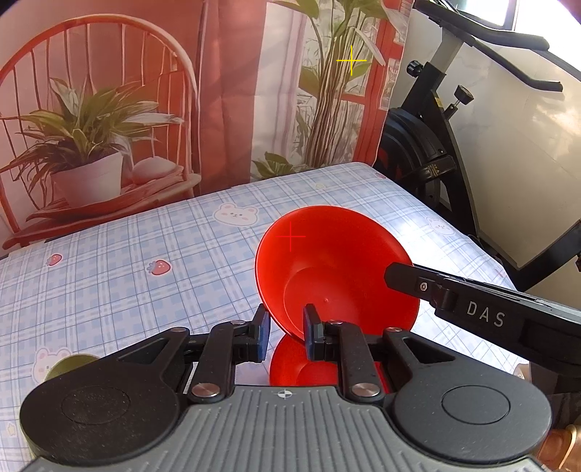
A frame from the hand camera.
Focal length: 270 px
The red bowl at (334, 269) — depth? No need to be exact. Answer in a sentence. The distance from the camera to the red bowl at (334, 269) comes out to 0.21 m.
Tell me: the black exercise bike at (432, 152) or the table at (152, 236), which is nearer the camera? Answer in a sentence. For the black exercise bike at (432, 152) versus the table at (152, 236), closer to the camera is the table.
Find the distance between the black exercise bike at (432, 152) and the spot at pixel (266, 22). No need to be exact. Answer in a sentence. The straight-line distance between the black exercise bike at (432, 152) and the spot at pixel (266, 22) is 0.56 m.
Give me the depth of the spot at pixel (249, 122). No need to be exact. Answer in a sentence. The spot at pixel (249, 122) is at a depth of 0.50 m.
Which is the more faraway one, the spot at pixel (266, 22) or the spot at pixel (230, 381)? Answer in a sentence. Given the spot at pixel (266, 22) and the spot at pixel (230, 381), the farther one from the lens is the spot at pixel (266, 22).
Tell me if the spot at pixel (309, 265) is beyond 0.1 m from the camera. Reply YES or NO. YES
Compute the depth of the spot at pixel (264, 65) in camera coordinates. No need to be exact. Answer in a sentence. The distance from the camera to the spot at pixel (264, 65) comes out to 0.42 m.
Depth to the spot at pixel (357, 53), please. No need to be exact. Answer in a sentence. The camera depth at the spot at pixel (357, 53) is 0.47 m.
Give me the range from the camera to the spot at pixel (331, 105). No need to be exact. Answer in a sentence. The spot at pixel (331, 105) sits 0.55 m from the camera.
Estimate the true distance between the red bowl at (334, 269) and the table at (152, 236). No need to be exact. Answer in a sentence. The distance separating the red bowl at (334, 269) and the table at (152, 236) is roughly 0.27 m.
